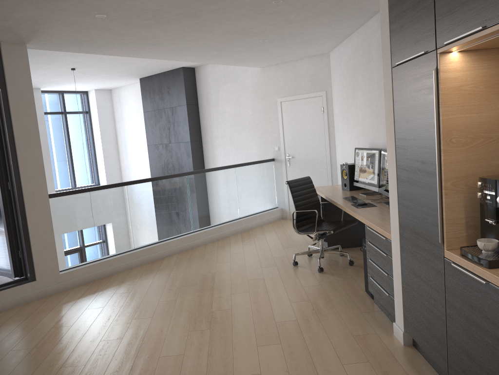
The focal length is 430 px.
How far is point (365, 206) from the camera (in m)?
4.344
